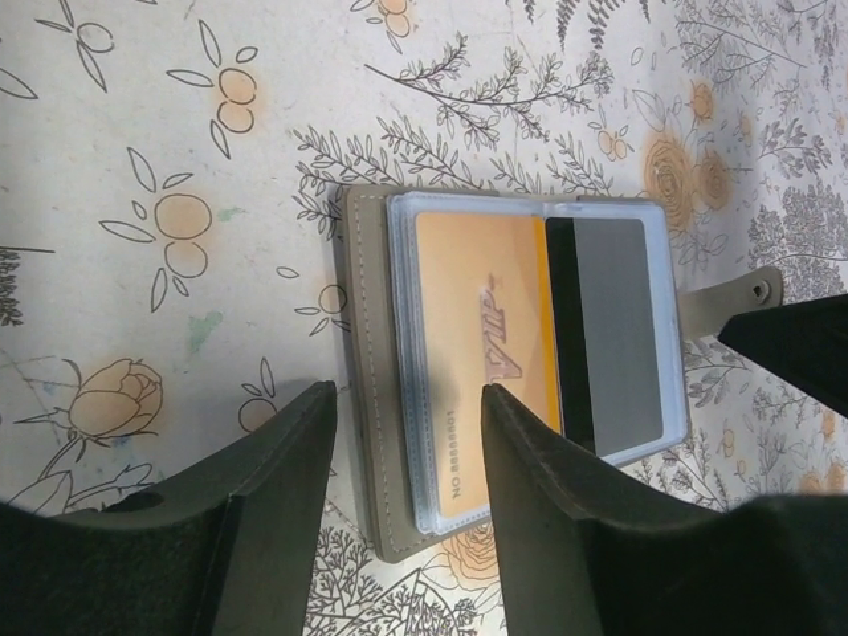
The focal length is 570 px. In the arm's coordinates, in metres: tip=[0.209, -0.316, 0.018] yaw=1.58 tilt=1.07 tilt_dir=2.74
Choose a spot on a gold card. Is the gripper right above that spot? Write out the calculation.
Gold card: pixel (482, 251)
Where the gripper would land: (387, 393)
Error right in the picture ≈ 0.028 m
Error up in the picture ≈ 0.042 m
Picture right, in the arm's axes = (cos(yaw), sin(yaw)) = (cos(1.58), sin(1.58)) = (-0.009, 1.000)
Picture up, in the arm's axes = (-sin(yaw), cos(yaw)) = (-1.000, -0.009)
Move = error right * picture right + error up * picture up = 0.028 * (-0.009, 1.000) + 0.042 * (-1.000, -0.009) = (-0.042, 0.028) m
New position = tip + move = (0.209, -0.316) + (-0.042, 0.028) = (0.167, -0.288) m
Distance to move = sqrt((-0.042)^2 + 0.028^2) = 0.050 m
Lined up (within 0.02 m)? 0.050 >= 0.02, so no
